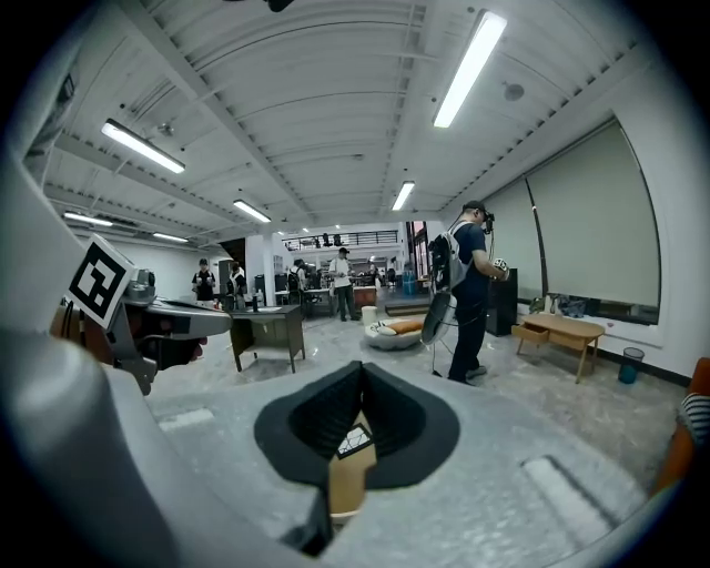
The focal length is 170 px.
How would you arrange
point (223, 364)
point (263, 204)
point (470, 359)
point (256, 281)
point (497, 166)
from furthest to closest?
point (256, 281)
point (263, 204)
point (497, 166)
point (223, 364)
point (470, 359)

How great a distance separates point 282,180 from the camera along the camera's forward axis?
2493 millimetres

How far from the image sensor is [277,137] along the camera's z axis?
5.291ft

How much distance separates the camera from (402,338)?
2.109 m

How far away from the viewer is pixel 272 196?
10.157 ft

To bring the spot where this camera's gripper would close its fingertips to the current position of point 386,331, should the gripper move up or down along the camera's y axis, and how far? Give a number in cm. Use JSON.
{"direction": "down", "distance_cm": 67.8}

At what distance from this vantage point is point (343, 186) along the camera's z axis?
10.178 feet

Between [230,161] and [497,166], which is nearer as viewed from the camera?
[230,161]

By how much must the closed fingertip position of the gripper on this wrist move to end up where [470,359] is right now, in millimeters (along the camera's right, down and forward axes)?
(900, 615, 1017)

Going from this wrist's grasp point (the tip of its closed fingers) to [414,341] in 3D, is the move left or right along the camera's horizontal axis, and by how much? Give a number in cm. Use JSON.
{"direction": "right", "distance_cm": 75.5}

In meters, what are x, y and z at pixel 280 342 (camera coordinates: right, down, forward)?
(-1.102, 0.903, 2.106)

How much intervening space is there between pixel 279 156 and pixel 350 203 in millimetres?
2127

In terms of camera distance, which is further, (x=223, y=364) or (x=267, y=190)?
(x=267, y=190)

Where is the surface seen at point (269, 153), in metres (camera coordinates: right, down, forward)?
(-1.275, -1.734, 1.870)

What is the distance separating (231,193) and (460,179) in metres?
4.578

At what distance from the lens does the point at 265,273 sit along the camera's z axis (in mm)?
4587

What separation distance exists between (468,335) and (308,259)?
565.0 centimetres

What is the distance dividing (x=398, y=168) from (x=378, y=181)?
1.728 ft

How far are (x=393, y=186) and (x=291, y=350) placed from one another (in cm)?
338.1

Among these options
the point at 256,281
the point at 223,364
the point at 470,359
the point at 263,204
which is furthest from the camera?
the point at 256,281

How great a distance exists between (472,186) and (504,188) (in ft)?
2.493

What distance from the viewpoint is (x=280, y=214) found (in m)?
3.990

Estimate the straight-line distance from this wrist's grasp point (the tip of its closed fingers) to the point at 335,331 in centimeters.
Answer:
337.9

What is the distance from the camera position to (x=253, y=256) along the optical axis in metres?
4.853

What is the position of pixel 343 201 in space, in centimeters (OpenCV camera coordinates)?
(-38.7, -178.3, 373.6)

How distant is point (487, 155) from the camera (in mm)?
1983
